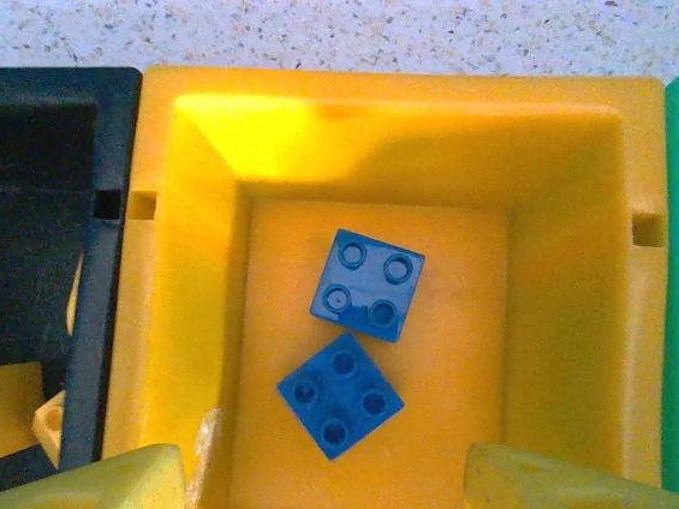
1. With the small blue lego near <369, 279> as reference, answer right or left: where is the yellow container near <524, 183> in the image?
Right.
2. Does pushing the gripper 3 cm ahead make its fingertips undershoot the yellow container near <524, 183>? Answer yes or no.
Yes.
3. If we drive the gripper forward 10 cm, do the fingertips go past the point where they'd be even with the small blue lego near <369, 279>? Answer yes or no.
Yes.
